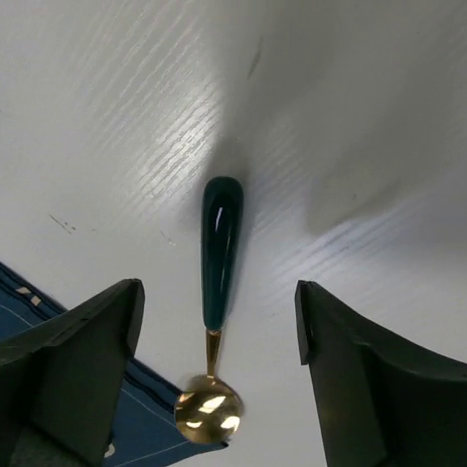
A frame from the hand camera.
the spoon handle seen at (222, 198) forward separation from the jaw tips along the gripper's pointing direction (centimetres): 2.7
